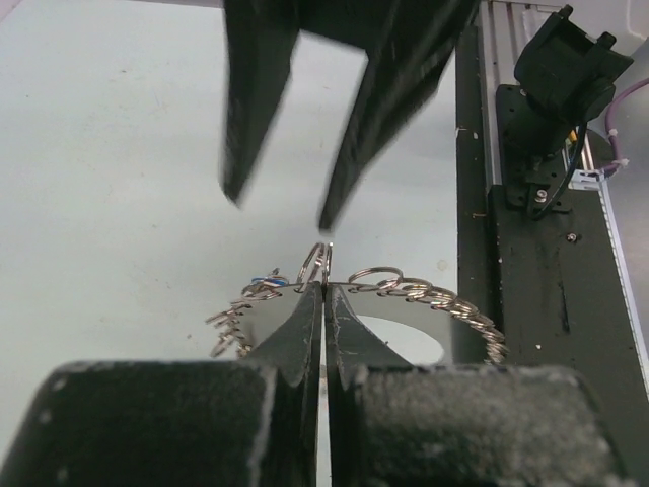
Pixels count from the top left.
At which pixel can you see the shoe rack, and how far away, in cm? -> Not visible.
Tell me the distance between the camera and point (x=123, y=320). Answer in cm. Number only. -> 37.5
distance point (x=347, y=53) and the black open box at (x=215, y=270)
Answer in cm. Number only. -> Not found.
Say the depth of point (x=415, y=154). Answer in cm. Number only. -> 48.4
